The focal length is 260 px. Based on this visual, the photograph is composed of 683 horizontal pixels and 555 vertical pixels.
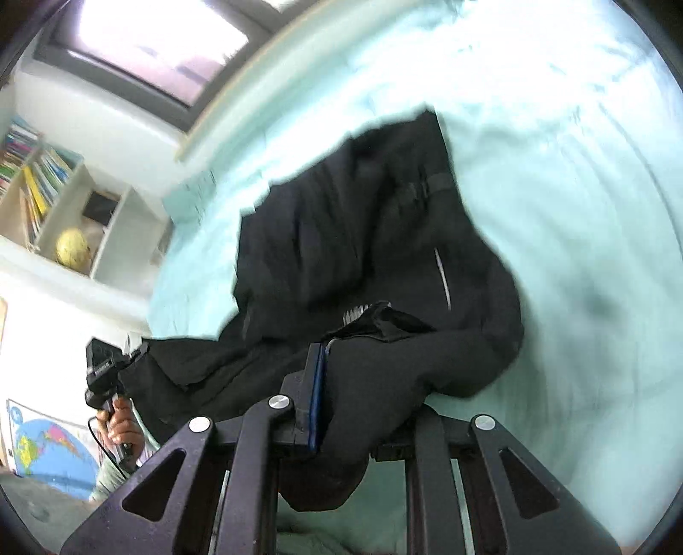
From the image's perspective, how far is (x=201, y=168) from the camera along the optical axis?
3.316 feet

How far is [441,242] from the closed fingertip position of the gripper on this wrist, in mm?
187

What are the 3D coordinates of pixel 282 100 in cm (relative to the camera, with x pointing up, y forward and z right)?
(65.6, 74.2, -20.3)

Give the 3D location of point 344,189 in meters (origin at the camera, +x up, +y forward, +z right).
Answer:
(0.119, 0.305, 0.005)

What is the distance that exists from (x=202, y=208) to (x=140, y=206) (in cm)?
38.3

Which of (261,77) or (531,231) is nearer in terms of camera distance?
(531,231)

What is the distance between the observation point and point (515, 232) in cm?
24.5

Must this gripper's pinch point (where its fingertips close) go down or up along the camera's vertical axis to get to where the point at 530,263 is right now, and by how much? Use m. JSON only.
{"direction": "up", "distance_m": 0.061}

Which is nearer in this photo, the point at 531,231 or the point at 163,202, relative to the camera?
the point at 531,231

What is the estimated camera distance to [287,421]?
2.80 inches

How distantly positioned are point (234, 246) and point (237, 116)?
0.59 meters

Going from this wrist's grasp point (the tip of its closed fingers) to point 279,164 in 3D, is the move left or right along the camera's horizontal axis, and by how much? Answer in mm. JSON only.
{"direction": "left", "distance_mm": 169}

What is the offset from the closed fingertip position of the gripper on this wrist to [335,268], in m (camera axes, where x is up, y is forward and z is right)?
(0.058, 0.180, -0.007)

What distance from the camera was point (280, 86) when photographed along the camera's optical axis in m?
0.72

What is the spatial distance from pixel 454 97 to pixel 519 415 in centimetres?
47.6

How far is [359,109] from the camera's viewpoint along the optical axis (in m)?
0.50

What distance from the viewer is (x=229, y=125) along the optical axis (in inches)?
33.50

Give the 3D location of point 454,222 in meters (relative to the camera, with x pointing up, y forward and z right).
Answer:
(0.068, 0.253, 0.120)

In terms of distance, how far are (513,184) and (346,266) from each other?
235 mm

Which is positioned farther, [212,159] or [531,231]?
[212,159]

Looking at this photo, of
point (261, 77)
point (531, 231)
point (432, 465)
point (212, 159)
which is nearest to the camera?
point (432, 465)

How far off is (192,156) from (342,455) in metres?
1.26

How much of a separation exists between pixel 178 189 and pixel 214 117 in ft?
1.33

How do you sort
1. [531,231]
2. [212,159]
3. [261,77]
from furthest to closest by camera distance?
[212,159] → [261,77] → [531,231]

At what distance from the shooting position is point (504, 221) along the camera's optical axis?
256 millimetres

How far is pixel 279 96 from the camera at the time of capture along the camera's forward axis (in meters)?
0.75

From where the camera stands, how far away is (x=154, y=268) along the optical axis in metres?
1.10
